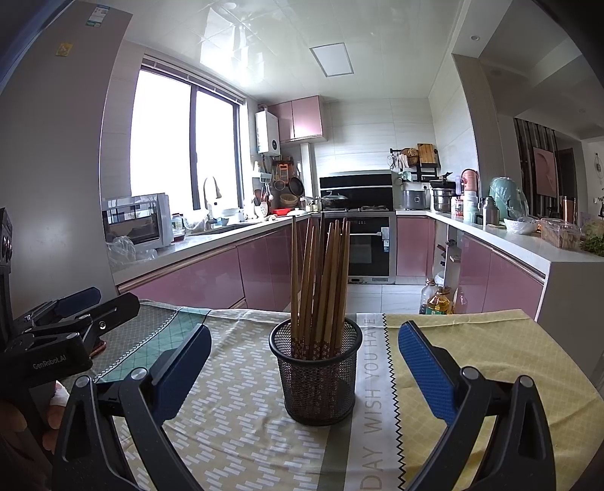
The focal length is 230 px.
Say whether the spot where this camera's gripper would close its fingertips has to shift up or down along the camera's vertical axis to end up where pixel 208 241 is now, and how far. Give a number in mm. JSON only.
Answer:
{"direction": "up", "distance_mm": 130}

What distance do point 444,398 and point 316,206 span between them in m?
2.83

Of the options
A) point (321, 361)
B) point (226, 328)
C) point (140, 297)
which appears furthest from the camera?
point (140, 297)

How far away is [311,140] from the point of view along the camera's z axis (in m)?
2.66

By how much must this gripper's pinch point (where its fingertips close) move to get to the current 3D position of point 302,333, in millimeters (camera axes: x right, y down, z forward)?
(-2, 41, 114)

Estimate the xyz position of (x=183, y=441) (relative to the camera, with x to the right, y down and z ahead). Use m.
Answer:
(-0.131, 0.196, 0.170)

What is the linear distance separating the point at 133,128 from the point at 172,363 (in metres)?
1.74

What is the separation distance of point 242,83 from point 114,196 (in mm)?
1794

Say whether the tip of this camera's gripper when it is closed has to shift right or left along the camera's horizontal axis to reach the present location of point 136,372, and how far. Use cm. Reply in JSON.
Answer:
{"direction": "left", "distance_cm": 6.2}

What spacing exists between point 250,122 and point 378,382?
9.057ft

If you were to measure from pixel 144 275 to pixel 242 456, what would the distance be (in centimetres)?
73.5

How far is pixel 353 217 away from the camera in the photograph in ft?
7.75

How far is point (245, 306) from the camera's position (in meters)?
1.33

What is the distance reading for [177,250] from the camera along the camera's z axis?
2.764 ft

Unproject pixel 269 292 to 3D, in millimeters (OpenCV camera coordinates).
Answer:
(-244, 224, 1639)

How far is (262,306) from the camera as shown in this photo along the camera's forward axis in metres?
1.53

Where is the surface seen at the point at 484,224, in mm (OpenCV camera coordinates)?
(1018, -210, 996)

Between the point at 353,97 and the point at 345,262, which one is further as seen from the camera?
the point at 353,97

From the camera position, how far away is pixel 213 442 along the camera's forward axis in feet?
0.58

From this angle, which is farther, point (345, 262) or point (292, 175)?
point (292, 175)

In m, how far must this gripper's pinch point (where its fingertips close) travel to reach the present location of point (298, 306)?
0.13

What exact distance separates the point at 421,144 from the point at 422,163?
0.25 m

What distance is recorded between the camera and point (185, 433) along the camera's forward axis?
18.2 centimetres

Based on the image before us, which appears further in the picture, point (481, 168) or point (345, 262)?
point (481, 168)

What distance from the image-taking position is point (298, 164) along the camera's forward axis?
9.551ft

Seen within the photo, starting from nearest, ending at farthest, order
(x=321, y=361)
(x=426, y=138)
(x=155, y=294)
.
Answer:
(x=321, y=361) → (x=155, y=294) → (x=426, y=138)

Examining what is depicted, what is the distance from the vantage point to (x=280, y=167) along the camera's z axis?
2.79 meters
